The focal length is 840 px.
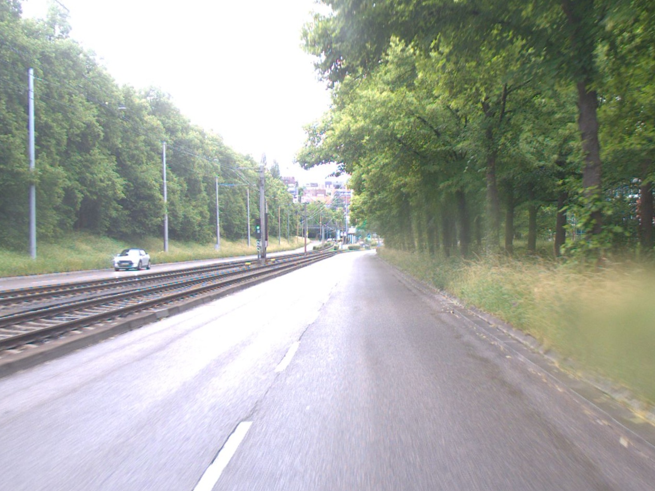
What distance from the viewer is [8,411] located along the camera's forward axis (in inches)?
313

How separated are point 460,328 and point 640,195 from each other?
2008 centimetres

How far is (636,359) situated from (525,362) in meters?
2.81

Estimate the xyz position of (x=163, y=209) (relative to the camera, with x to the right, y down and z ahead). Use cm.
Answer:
(-1548, -322, 8043)

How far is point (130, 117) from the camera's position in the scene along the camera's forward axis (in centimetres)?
7960

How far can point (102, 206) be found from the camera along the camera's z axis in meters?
66.6

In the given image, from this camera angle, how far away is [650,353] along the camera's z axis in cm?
808

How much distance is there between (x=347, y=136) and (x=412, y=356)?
688 inches

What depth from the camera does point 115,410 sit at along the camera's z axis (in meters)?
7.80

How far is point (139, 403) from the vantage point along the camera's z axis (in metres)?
8.21

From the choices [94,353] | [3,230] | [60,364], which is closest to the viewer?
[60,364]

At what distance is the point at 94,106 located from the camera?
69193 millimetres

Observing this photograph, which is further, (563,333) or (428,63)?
(428,63)

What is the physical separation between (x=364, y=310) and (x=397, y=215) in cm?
4674

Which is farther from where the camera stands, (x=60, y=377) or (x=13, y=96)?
(x=13, y=96)

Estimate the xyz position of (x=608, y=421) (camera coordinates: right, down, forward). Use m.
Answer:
(2.45, 1.47, 7.18)

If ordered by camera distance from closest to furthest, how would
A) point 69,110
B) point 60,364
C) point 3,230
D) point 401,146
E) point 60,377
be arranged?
point 60,377
point 60,364
point 401,146
point 3,230
point 69,110

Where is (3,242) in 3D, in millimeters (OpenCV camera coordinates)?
(-18815, -156, 50026)

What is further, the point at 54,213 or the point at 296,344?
the point at 54,213

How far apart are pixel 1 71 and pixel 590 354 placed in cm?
5048

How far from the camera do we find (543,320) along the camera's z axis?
475 inches

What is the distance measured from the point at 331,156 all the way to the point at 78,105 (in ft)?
114

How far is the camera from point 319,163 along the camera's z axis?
3038cm
